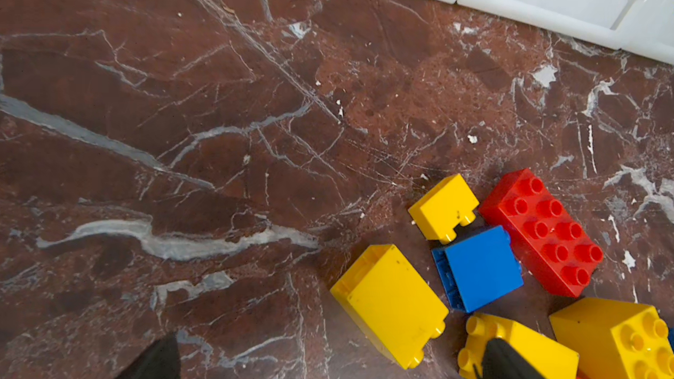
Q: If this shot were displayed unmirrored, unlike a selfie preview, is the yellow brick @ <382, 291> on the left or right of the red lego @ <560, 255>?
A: left
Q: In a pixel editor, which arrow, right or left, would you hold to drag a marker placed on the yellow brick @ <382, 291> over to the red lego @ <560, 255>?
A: right
